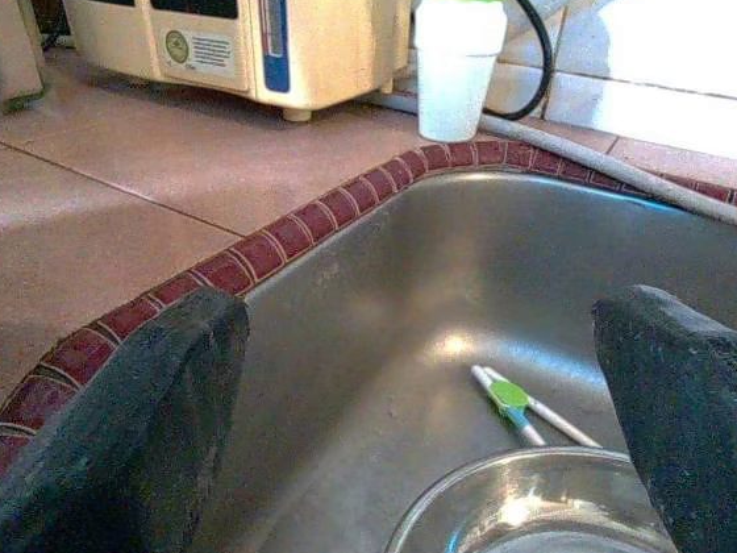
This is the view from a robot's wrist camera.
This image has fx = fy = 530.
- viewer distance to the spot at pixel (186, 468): 7.2 cm
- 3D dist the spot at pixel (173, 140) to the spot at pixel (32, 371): 20.0 cm
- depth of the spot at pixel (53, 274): 19.0 cm
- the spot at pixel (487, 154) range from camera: 33.3 cm
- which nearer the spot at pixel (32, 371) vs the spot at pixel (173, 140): the spot at pixel (32, 371)
